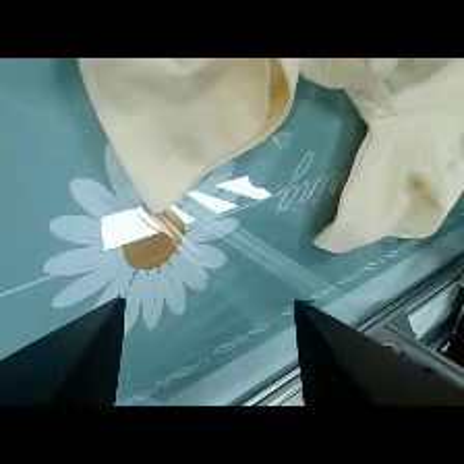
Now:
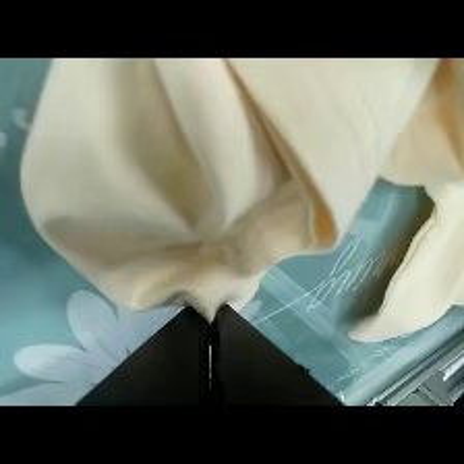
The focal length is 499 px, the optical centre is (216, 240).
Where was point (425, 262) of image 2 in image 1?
[368, 178]
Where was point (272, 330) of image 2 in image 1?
[248, 223]
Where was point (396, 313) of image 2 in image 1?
[349, 223]
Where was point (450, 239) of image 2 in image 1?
[387, 160]
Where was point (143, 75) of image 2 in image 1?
out of view
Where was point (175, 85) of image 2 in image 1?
out of view
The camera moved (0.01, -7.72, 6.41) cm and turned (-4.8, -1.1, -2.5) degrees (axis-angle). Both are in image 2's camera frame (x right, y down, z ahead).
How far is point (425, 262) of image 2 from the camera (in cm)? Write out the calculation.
Match in image 1: (368, 178)
Lens distortion: small
With the camera's turn undone = (368, 178) rotated by (4.8, 1.1, 2.5) degrees = (384, 142)
Parallax in y = 142 - 262 = -120 px
Pixels from centre = 142 - 240 = -98 px
Depth = (focal length * move down - pixels from centre * move ahead) / parallax = (499 * (-7.72) - (-98) * 6.41) / (-120) = (-3852.28 - (-628.18)) / (-120) = -3224.1 / (-120) = 26.9 cm
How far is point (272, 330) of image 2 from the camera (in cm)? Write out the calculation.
Match in image 1: (248, 223)
Lens distortion: small
With the camera's turn undone = (248, 223) rotated by (4.8, 1.1, 2.5) degrees = (260, 183)
Parallax in y = 183 - 330 = -147 px
Pixels from centre = 183 - 240 = -57 px
Depth = (focal length * move down - pixels from centre * move ahead) / parallax = (499 * (-7.72) - (-57) * 6.41) / (-147) = (-3852.28 - (-365.37)) / (-147) = -3486.91 / (-147) = 23.7 cm
